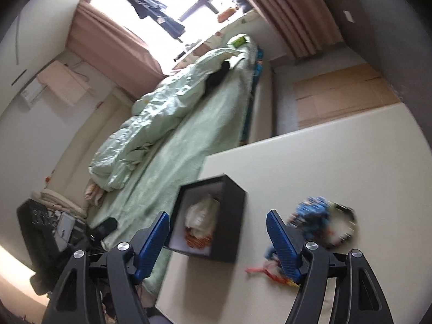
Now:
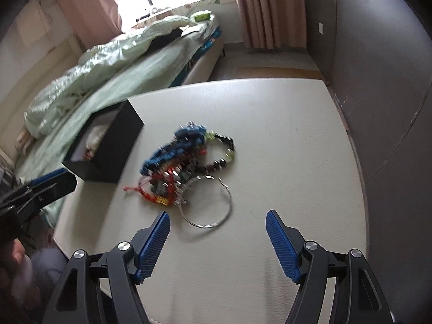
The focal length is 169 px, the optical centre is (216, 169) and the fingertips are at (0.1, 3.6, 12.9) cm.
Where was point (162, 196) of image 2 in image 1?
[294, 279]
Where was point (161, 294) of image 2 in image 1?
out of view
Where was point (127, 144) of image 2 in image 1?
[236, 219]
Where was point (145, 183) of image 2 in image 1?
[272, 266]
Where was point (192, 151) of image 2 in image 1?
[320, 233]
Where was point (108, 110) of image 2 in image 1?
[204, 184]
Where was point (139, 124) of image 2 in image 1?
[242, 193]
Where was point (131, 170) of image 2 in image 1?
[248, 245]
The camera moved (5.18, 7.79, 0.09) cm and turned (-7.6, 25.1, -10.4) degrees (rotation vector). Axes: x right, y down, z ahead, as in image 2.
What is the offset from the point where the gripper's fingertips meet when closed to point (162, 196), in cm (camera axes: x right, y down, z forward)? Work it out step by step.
Same point in image 1: (294, 279)
Lens distortion: too large to triangulate
Depth by eye ≈ 17.8 cm
Right of the camera ≈ -6.0 cm
Down from the camera ≈ 3.0 cm
Offset = (right, down, depth) − fingertips = (-6.0, 3.0, 17.8) − (0.1, 3.6, 12.9) = (-6.1, -0.6, 4.9) cm
Would the fingertips close on that exact spot? no
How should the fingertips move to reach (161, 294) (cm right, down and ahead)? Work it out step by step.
Same point in image 1: out of view, so can't triangulate
Depth by eye ≈ 11.9 cm
Right of the camera ≈ -5.2 cm
Down from the camera ≈ 11.7 cm
Offset = (right, down, depth) − fingertips = (-5.2, 11.7, 11.9) − (0.1, 3.6, 12.9) = (-5.3, 8.1, -1.0) cm
Would the fingertips close on that exact spot? no
